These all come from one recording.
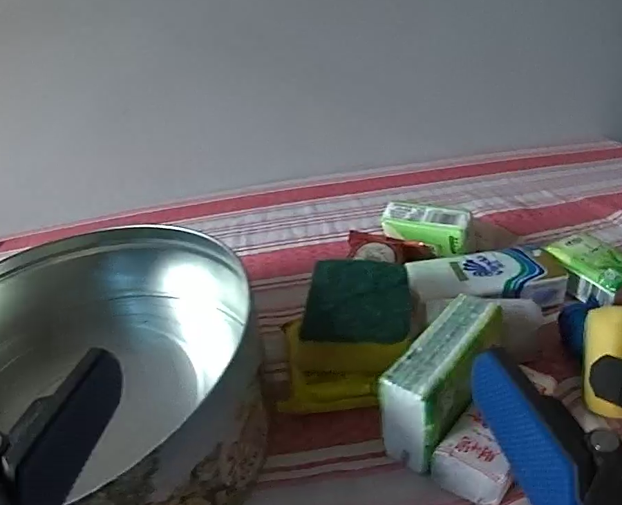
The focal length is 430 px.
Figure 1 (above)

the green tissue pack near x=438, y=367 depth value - 12.9 cm
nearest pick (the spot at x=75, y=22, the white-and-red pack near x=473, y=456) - the white-and-red pack near x=473, y=456
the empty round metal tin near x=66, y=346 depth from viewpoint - 25.2 cm
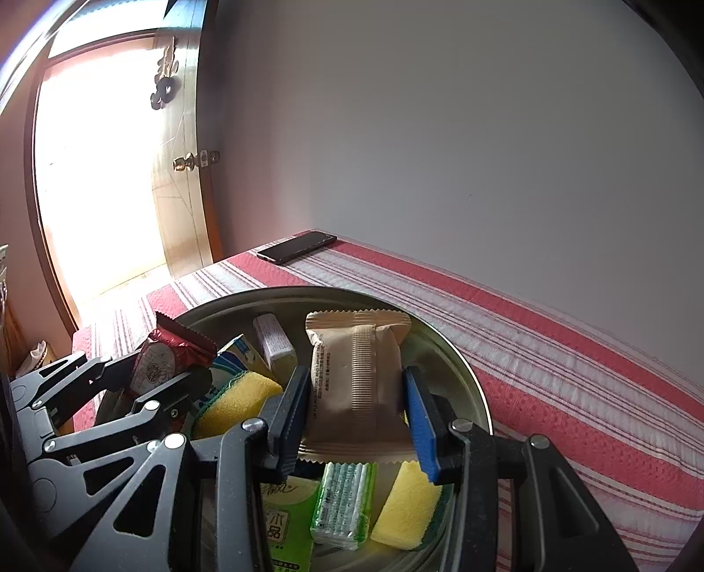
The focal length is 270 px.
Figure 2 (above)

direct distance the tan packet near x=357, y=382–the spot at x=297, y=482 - 9.7 cm
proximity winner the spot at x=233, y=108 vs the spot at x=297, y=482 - the spot at x=297, y=482
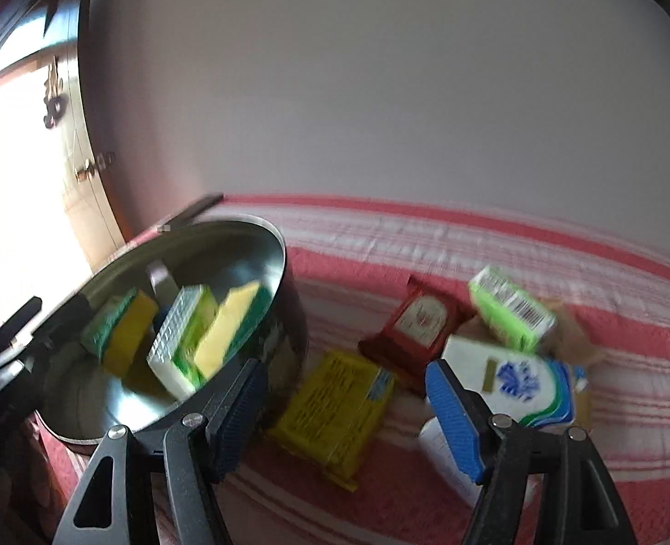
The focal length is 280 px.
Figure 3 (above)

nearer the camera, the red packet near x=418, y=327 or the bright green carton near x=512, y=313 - the bright green carton
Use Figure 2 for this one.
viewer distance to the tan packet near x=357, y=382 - 10.5 cm
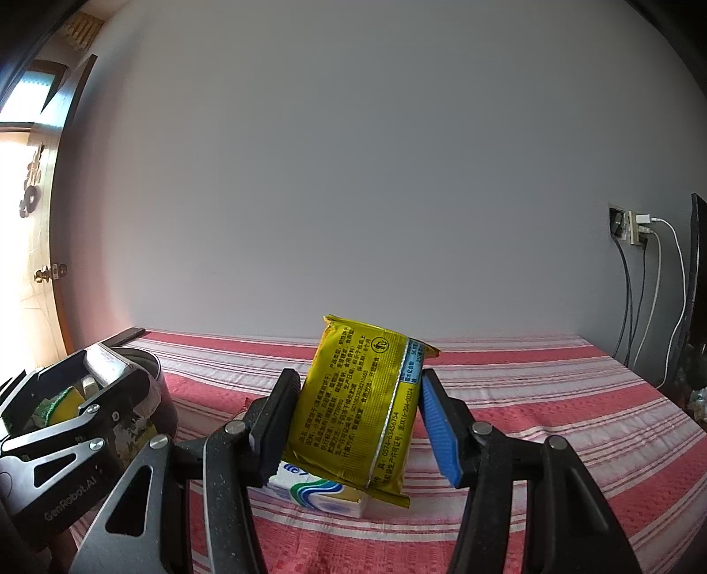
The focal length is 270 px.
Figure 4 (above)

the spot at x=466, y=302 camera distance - 50.4 cm
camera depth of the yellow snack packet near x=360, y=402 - 10.2 cm
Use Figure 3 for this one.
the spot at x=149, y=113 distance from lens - 56.8 cm
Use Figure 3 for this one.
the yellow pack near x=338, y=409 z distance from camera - 14.3 cm
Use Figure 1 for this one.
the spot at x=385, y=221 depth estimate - 25.7 cm
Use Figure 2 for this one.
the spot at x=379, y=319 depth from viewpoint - 12.3 cm
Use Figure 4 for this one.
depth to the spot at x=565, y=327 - 48.0 cm
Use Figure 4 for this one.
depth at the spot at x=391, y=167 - 45.2 cm
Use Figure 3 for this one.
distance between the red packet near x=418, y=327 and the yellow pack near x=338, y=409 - 7.9 cm
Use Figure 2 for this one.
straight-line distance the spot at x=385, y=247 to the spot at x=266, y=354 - 35.3 cm
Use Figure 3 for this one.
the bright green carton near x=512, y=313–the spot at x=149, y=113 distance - 89.1 cm
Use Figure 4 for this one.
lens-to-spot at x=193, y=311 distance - 57.4 cm
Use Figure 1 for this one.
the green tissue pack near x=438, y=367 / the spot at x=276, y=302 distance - 18.2 cm
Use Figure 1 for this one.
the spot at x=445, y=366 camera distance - 12.9 cm
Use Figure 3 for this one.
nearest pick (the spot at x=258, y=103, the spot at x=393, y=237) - the spot at x=393, y=237
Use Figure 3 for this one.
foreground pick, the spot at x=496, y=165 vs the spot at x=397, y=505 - the spot at x=397, y=505
